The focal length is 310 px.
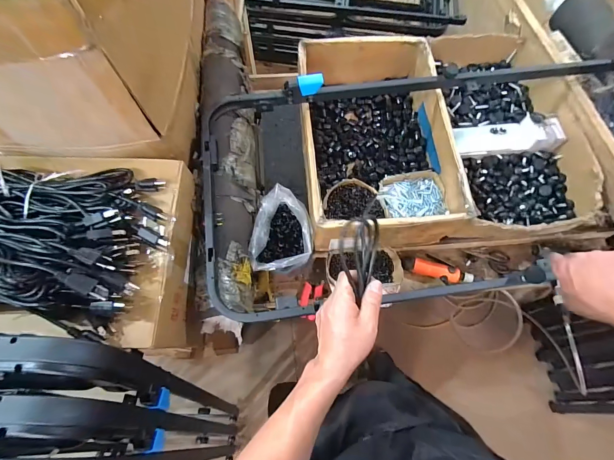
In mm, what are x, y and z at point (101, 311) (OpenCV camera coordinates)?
(-316, 126, 478)

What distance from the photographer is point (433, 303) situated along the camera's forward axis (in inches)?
54.61

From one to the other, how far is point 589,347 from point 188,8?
1821 mm

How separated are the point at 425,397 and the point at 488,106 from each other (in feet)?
2.696

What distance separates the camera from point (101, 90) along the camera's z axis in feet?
1.567

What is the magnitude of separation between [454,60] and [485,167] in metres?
0.378

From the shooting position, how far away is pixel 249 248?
0.668 m

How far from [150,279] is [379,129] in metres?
0.709

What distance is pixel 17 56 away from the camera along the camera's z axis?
40.5 centimetres

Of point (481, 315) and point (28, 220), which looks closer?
point (28, 220)

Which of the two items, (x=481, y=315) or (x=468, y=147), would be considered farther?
(x=481, y=315)

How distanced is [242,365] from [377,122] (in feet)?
3.633

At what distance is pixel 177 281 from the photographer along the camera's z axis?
0.569m

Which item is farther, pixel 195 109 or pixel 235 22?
pixel 235 22

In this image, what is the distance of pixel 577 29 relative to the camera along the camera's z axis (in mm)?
923

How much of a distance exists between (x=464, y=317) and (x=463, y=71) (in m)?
0.974

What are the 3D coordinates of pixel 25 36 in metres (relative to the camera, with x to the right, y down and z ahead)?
(-0.346, -0.237, 0.383)

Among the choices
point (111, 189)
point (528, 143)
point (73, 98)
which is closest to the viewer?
point (73, 98)

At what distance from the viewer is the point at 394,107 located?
0.914 m

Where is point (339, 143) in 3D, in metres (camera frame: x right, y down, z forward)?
(0.094, -0.250, 0.897)

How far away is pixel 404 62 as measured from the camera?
93.2 centimetres

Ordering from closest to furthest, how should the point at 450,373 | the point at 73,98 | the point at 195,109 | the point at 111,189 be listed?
the point at 73,98
the point at 111,189
the point at 195,109
the point at 450,373

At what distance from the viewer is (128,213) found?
21.80 inches
